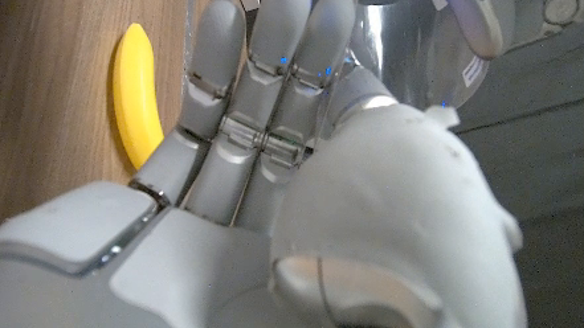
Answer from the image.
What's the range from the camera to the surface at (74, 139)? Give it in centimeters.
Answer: The surface at (74, 139) sits about 22.3cm away.
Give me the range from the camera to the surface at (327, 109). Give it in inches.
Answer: I'd estimate 3.9in.
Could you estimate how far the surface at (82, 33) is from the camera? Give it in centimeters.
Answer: The surface at (82, 33) sits about 24.7cm away.
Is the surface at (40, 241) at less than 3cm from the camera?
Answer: No
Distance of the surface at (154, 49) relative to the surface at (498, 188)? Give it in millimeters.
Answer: I get 594mm.
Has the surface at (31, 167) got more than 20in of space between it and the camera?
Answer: No
